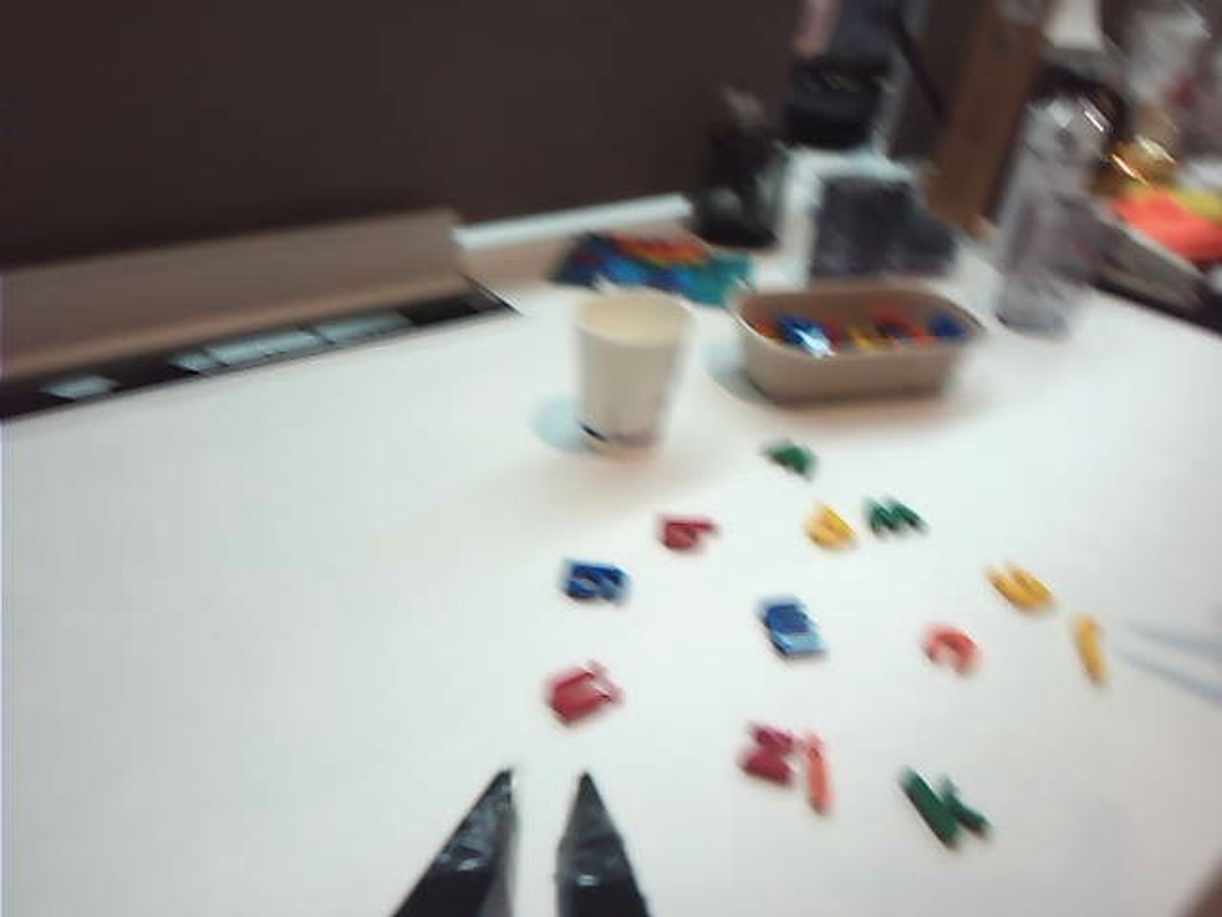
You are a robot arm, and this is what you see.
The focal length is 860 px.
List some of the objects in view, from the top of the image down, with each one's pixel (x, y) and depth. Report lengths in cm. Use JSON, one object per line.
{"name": "clear plastic bottle", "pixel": [1049, 230], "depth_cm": 70.2}
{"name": "white paper cup", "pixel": [631, 344], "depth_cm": 48.3}
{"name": "beige plastic tray", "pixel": [783, 373], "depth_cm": 58.8}

